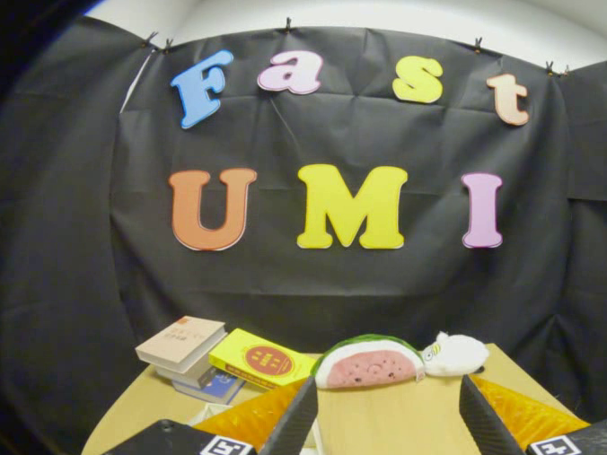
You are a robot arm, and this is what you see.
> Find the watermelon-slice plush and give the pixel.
(367, 363)
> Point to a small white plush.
(455, 354)
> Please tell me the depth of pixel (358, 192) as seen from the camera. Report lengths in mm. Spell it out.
nine hundred seventy-eight millimetres
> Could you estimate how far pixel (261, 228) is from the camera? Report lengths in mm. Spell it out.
one thousand eight millimetres
